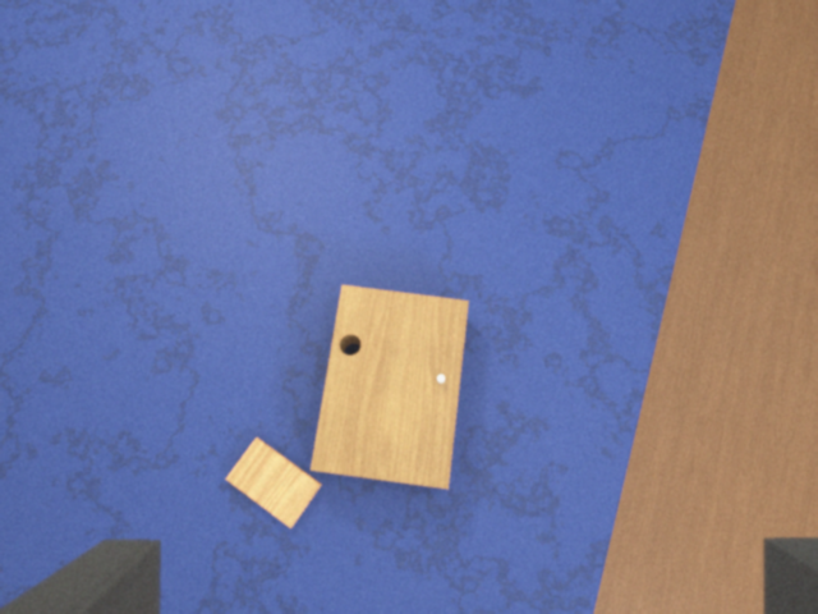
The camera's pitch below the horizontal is 74 deg.
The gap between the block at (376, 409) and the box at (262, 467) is 0.5 centimetres.
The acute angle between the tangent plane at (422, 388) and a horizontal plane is 0 deg.
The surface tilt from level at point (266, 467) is 0 deg.
